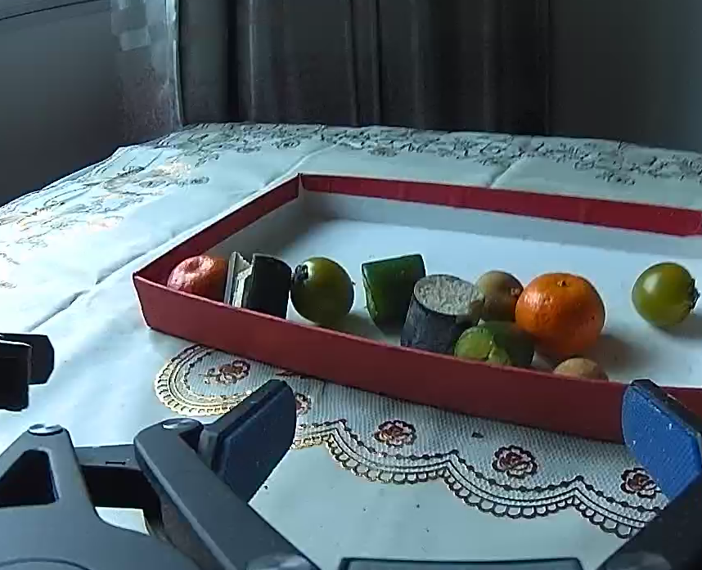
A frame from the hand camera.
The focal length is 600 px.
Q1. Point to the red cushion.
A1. I can't answer that: there isn't a red cushion in the photo.

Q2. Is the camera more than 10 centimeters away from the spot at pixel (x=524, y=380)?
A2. yep

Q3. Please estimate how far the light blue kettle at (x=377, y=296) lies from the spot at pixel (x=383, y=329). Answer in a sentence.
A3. I don't see any light blue kettle in this image.

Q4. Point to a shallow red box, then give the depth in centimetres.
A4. (x=425, y=378), 25.8 centimeters

